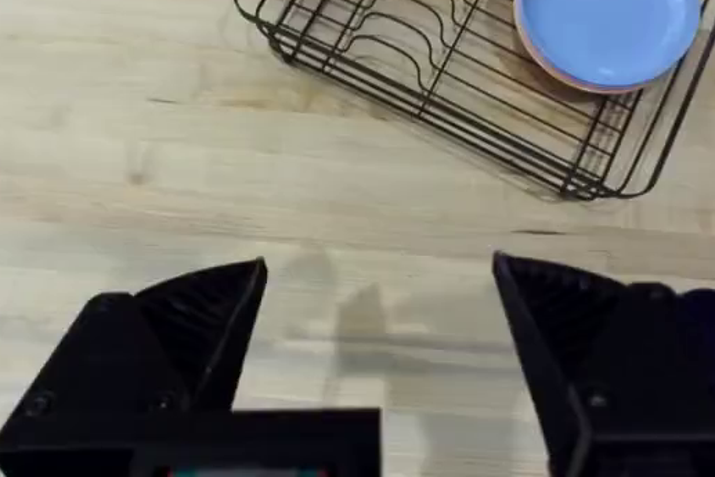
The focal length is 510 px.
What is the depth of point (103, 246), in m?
0.494
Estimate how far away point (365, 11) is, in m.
0.546
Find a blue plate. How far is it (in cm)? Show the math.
Location: (610, 28)
Edge pixels: (526, 33), (696, 33)
Size in the image = 696 − 526 = 170 px
True size ≈ 16.2 cm
Distance from the camera = focal length × true size ÷ size in the image = 510 × 16.2 ÷ 170 = 48.6 cm
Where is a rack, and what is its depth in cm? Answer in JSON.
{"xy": [408, 39], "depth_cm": 54.2}
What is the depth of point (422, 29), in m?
0.544
